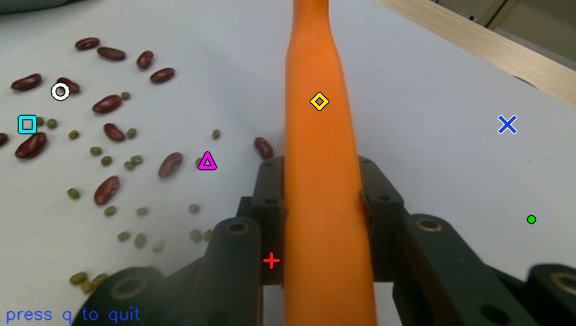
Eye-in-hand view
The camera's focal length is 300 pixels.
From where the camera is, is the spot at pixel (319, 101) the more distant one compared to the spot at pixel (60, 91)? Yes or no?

No

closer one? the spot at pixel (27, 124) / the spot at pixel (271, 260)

spot at pixel (271, 260)

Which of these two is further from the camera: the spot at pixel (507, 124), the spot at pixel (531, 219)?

spot at pixel (507, 124)

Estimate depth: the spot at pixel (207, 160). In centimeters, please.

16.0

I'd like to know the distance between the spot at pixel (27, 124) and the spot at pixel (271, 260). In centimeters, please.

16.7

